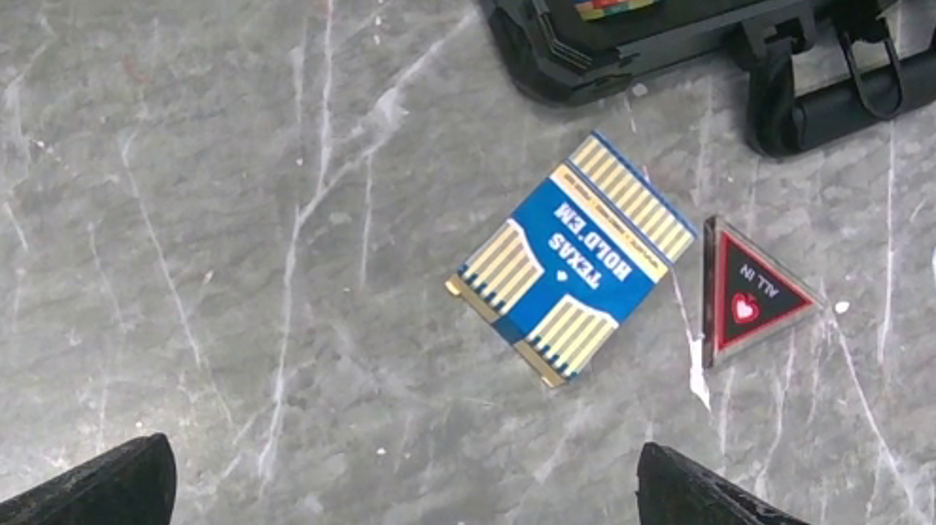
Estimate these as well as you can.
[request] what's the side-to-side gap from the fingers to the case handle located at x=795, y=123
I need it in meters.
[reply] The left/right displacement of the case handle located at x=795, y=123 relative to the tool tip is 0.17 meters right.
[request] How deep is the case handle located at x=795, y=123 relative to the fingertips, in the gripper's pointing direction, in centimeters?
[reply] Along the tool axis, the case handle located at x=795, y=123 sits beyond the tool tip by 25 centimeters.
